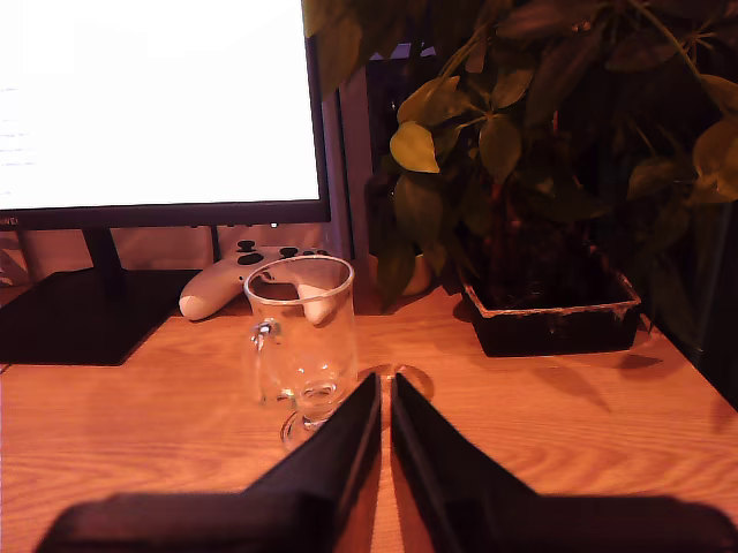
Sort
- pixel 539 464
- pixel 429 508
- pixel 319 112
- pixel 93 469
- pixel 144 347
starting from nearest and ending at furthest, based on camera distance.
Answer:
pixel 429 508 < pixel 539 464 < pixel 93 469 < pixel 319 112 < pixel 144 347

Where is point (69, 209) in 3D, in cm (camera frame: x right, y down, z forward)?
(-24.5, -5.5, 42.2)

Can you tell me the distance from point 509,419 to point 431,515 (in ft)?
0.899

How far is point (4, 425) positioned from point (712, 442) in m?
0.467

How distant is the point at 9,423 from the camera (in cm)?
37.7

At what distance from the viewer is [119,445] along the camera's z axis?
347 mm

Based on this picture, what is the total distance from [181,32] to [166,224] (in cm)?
14.1

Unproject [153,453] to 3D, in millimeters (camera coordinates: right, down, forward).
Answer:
(-142, 113, 337)

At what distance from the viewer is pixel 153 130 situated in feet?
1.287

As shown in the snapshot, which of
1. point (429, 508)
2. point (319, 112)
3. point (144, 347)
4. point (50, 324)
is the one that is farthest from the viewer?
point (50, 324)

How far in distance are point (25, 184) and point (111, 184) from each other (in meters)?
0.074

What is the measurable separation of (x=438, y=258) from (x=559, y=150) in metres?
0.126

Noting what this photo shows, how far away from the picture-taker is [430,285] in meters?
0.525

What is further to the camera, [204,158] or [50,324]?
[50,324]

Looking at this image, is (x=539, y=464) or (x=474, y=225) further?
(x=474, y=225)

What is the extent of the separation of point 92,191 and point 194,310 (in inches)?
5.27

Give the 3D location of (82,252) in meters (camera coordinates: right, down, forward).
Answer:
(-0.342, -0.028, 0.614)

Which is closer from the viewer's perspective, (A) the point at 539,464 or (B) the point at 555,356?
(A) the point at 539,464

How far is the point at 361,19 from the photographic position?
0.421 metres

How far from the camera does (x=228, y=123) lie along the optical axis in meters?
0.384

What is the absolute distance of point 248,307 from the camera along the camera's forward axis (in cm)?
51.8

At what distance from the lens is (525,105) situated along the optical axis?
34.5 cm

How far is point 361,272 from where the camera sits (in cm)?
57.7
